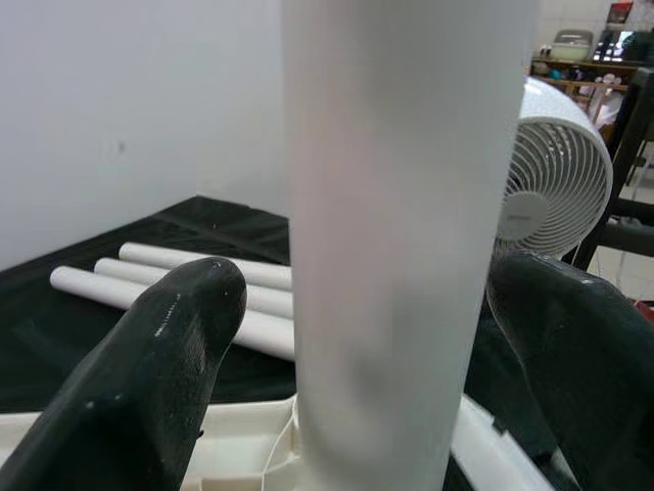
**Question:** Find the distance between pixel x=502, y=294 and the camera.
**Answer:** Roughly 3.6 inches

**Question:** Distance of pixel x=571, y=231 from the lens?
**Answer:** Roughly 22.3 inches

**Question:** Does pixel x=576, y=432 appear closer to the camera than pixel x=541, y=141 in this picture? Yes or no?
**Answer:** Yes

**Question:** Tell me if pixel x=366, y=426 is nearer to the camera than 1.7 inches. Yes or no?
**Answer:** No

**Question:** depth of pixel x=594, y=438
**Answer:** Roughly 2.6 inches

